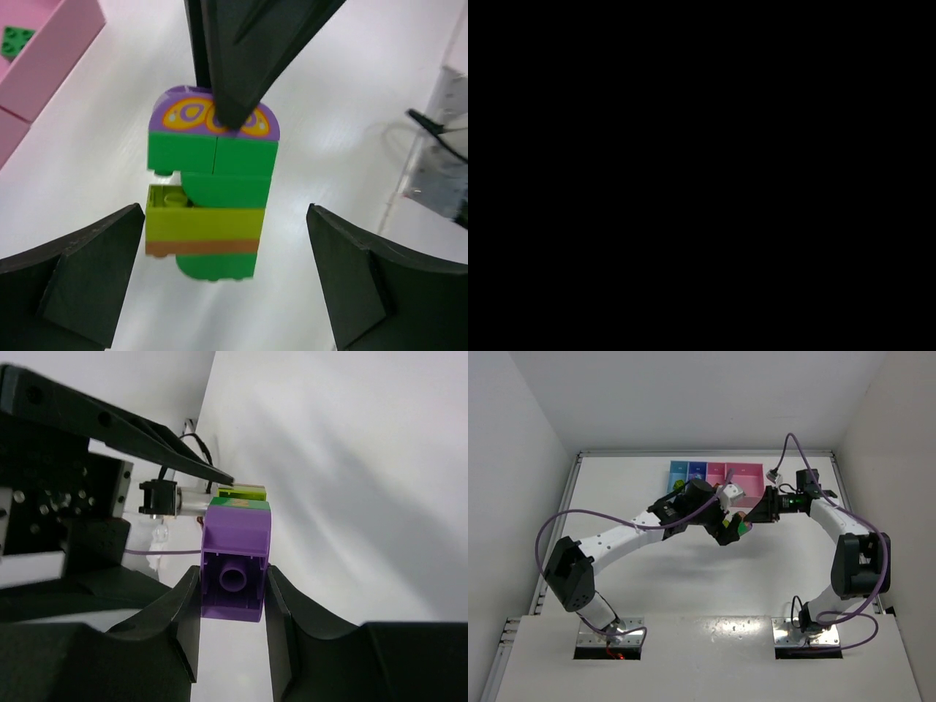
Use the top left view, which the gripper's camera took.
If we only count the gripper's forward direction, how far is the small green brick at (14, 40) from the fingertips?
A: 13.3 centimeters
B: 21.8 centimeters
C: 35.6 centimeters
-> B
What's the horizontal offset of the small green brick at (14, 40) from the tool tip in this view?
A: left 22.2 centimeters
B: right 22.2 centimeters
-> A
